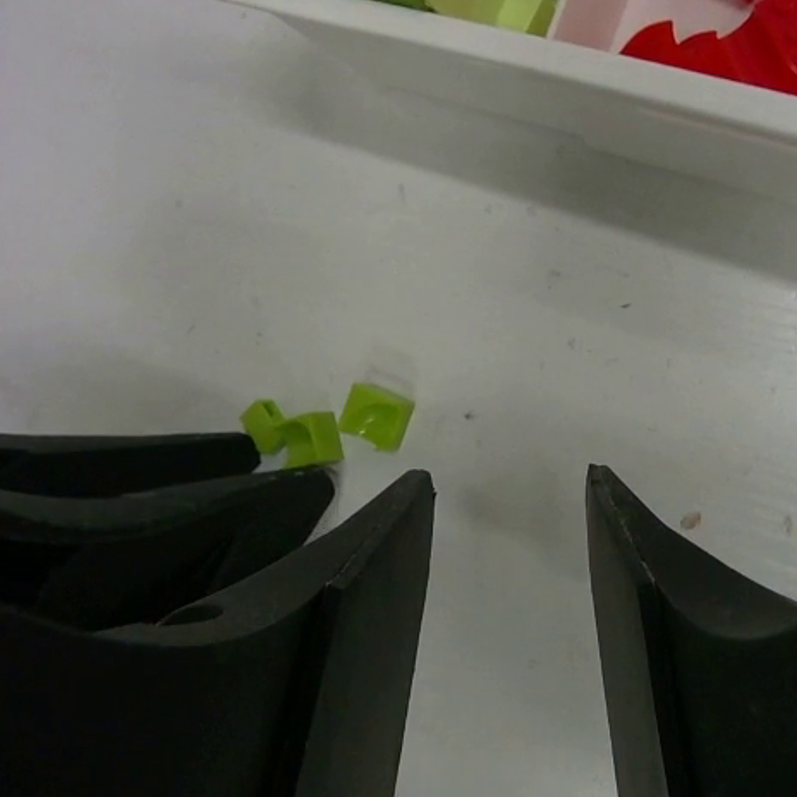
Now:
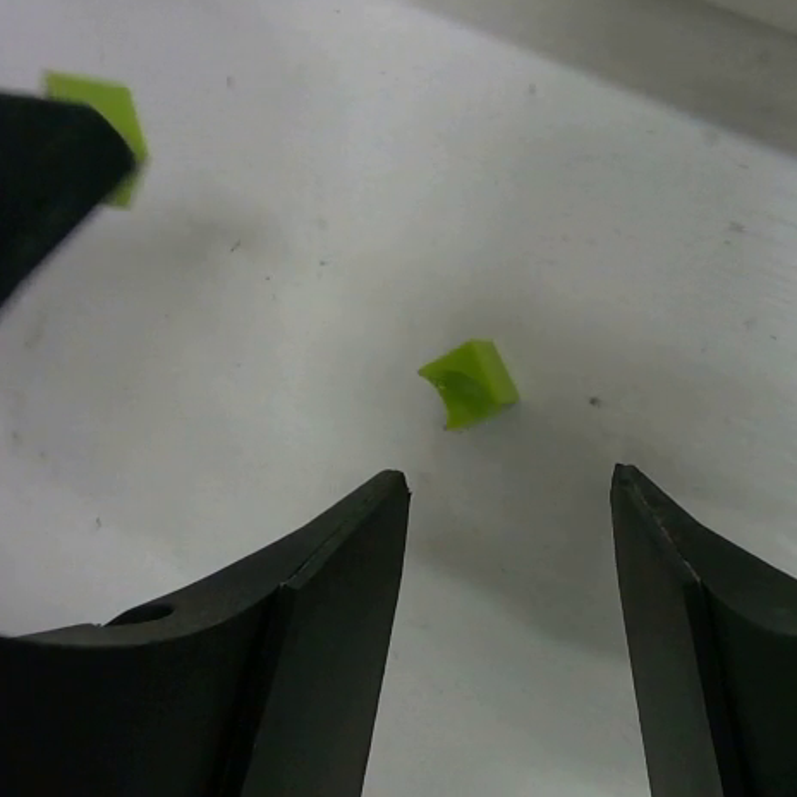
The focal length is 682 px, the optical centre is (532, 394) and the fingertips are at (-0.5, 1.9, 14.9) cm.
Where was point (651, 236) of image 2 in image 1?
[496, 286]
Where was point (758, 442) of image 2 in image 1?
[591, 432]
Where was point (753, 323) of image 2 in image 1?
[573, 342]
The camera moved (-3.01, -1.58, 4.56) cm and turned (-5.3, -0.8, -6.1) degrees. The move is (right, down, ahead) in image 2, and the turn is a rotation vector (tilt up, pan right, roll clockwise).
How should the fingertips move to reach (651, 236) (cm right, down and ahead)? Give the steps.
Match in image 1: (496, 286)
Lens distortion: small
Without the rotation = (496, 286) rotated by (5.3, 0.8, 6.1) degrees = (520, 218)
Disparity in x = 520 − 651 = -131 px
Pixels from centre = 520 − 532 = -12 px
Depth = (focal length × move right − pixels from centre × move ahead) / disparity = (682 × (-3.01) − (-12) × 4.56) / (-131) = (-2052.82 − (-54.72)) / (-131) = -1998.1 / (-131) = 15.3 cm
Right of the camera = (x − centre x) × depth / focal length = (651 − 532) × 15.3 / 682 = 2.7 cm
Down from the camera = (y − centre y) × depth / focal length = (236 − 394) × 15.3 / 682 = -3.5 cm
Offset = (right, down, depth) − fingertips = (2.7, -3.5, 15.3) − (-0.5, 1.9, 14.9) = (3.2, -5.4, 0.4) cm
Between the fingers? no
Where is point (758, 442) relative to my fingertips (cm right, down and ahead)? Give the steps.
Match in image 1: (591, 432)
Lens distortion: small
Without the rotation = (591, 432) rotated by (5.3, 0.8, 6.1) degrees = (599, 376)
Disparity in x = 599 − 758 = -159 px
Pixels from centre = 599 − 532 = 67 px
Depth = (focal length × move right − pixels from centre × move ahead) / disparity = (682 × (-3.01) − 67 × 4.56) / (-159) = (-2052.82 − 305.52) / (-159) = -2358.34 / (-159) = 14.8 cm
Right of the camera = (x − centre x) × depth / focal length = (758 − 532) × 14.8 / 682 = 4.9 cm
Down from the camera = (y − centre y) × depth / focal length = (442 − 394) × 14.8 / 682 = 1.0 cm
Offset = (right, down, depth) − fingertips = (4.9, 1.0, 14.8) − (-0.5, 1.9, 14.9) = (5.4, -0.9, -0.1) cm
Between the fingers? no
